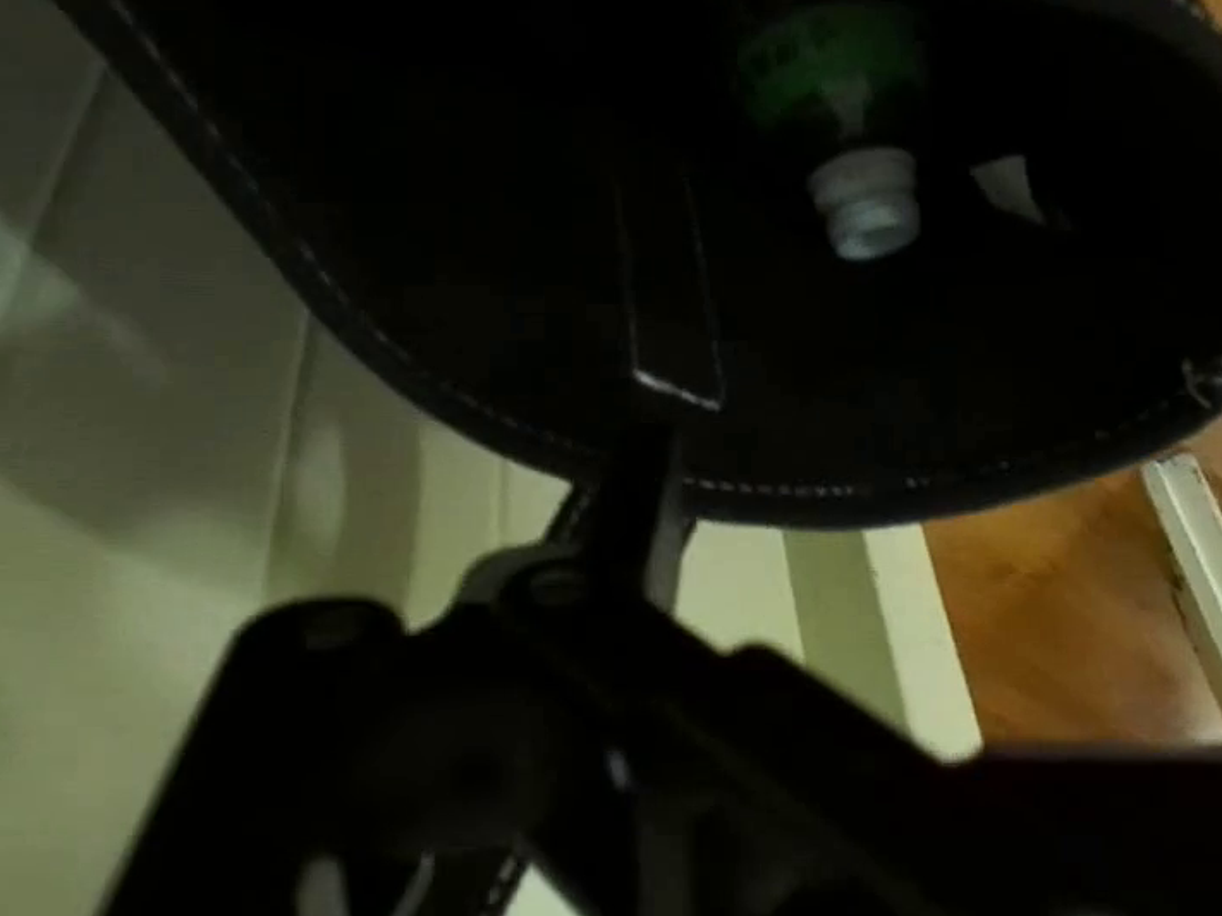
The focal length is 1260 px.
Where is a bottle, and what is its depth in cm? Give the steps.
Location: (829, 57)
Edge pixels: (749, 120), (921, 125)
Span in pixels = √((921 - 749)² + (125 - 120)²) = 172 px
True span ≈ 4.8 cm
Distance from the camera = focal length × true span / span in pixels = 1260 × 4.8 / 172 = 35.2 cm
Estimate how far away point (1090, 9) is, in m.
0.207
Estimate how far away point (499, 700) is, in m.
0.111
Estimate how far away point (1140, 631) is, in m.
1.723
